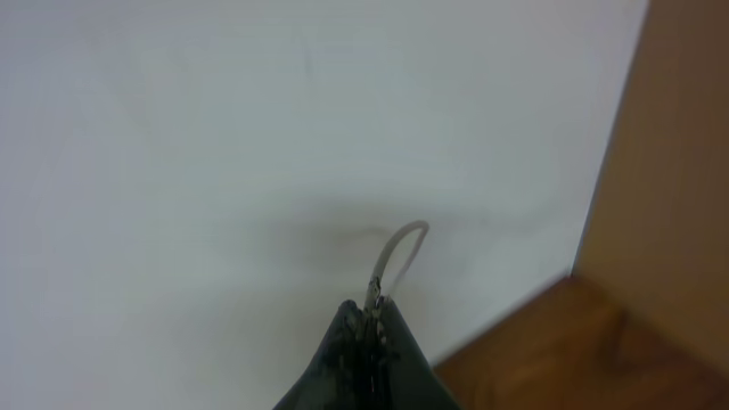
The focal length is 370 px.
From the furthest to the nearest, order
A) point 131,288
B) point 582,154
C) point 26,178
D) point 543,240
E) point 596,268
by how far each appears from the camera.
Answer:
point 596,268 > point 543,240 > point 582,154 > point 131,288 > point 26,178

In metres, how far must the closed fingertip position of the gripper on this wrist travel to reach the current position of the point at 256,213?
0.115

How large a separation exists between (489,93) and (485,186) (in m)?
0.072

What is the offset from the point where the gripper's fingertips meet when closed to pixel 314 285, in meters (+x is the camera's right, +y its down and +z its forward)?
(-0.029, 0.017, 0.142)

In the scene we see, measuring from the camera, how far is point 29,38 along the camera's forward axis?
12.1 centimetres

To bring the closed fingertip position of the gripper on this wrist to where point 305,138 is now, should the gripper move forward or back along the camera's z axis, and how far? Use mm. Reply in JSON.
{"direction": "forward", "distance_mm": 92}

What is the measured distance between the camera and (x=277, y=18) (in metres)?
0.156

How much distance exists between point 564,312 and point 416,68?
0.340 meters

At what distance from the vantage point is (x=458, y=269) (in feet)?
1.031

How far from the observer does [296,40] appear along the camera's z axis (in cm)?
16.4

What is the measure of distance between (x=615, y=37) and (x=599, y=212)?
177mm

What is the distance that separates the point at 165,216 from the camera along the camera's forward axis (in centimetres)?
16.9

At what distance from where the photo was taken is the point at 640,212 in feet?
1.116

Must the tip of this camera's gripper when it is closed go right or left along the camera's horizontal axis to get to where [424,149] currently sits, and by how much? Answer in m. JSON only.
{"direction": "right", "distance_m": 0.040}

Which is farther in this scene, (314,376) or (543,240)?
(543,240)

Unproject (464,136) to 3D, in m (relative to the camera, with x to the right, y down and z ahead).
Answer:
(0.068, -0.045, 0.244)

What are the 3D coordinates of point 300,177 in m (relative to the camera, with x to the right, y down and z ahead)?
(-0.032, -0.014, 0.196)

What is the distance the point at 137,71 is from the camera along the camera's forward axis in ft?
0.456

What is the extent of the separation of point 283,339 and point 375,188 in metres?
0.118

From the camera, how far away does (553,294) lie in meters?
0.425

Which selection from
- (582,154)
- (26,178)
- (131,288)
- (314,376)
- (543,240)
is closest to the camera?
(314,376)

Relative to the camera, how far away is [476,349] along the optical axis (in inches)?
15.16

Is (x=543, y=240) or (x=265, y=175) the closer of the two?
(x=265, y=175)

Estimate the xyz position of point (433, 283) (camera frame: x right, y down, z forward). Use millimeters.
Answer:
(60, 66, 305)

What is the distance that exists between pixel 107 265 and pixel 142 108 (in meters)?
0.074

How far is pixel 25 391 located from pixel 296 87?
0.190 m
